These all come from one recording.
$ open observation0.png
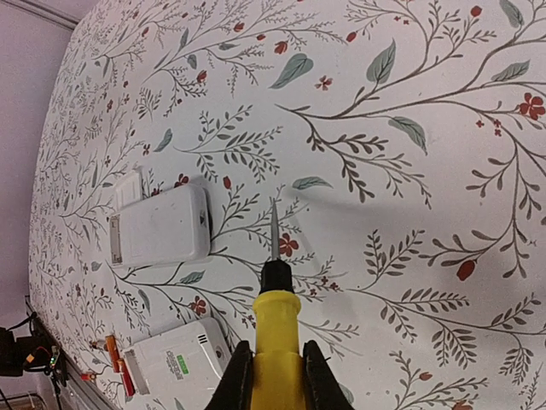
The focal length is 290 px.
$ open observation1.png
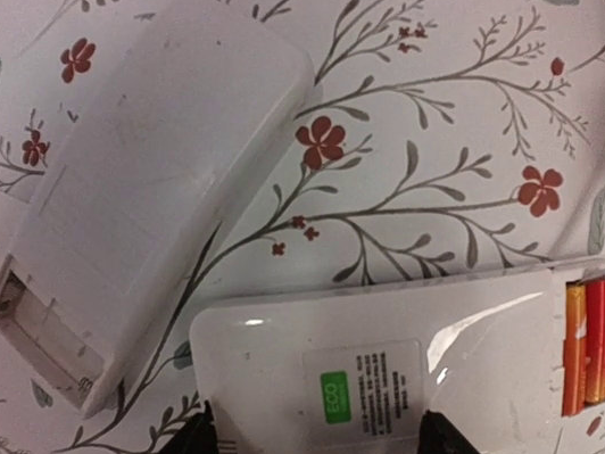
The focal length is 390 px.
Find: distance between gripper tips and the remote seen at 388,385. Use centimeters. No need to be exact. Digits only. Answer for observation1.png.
2
